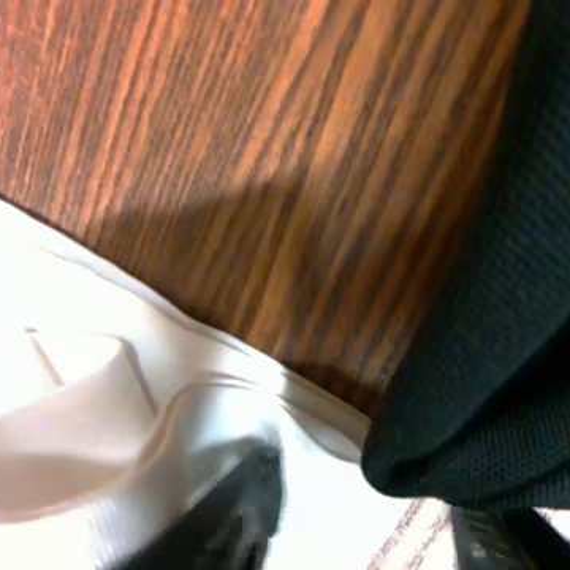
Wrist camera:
how much to move the arm left or right and up or down so it lines up with the white cloth at (64, 406)
A rough figure will do.
It needs 6 cm to the left and 0 cm up.
